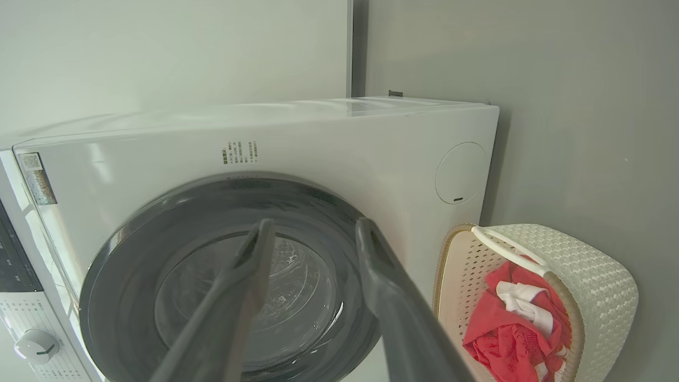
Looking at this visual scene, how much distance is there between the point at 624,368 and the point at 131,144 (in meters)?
0.714

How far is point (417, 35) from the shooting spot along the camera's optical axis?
787 mm

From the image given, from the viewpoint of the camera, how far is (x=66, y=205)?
36.5cm

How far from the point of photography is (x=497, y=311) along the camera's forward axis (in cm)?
46.2

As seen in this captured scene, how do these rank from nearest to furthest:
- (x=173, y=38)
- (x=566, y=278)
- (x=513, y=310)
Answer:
(x=566, y=278)
(x=513, y=310)
(x=173, y=38)

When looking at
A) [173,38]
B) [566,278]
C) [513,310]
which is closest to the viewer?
[566,278]

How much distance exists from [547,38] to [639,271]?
0.347 m

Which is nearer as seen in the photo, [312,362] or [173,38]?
[312,362]

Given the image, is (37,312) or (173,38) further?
(173,38)

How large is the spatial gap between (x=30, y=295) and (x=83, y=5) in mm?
804

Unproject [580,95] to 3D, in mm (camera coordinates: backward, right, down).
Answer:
(-421, 329, -130)

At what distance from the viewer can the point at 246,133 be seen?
40.9cm

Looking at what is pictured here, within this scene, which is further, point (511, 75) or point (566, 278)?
point (511, 75)

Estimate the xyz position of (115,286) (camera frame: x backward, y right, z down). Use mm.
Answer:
(-375, -307, 130)

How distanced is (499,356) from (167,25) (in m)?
1.130

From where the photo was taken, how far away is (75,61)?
2.709ft

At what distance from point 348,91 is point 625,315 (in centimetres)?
95.1

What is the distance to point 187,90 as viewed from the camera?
93.4cm

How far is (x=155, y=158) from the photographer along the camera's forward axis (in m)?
0.381

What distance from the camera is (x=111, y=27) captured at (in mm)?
827

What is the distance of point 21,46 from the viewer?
0.774 metres

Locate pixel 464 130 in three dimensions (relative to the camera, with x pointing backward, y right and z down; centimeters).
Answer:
(-51.1, 20.8, -10.0)

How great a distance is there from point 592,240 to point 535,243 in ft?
0.291
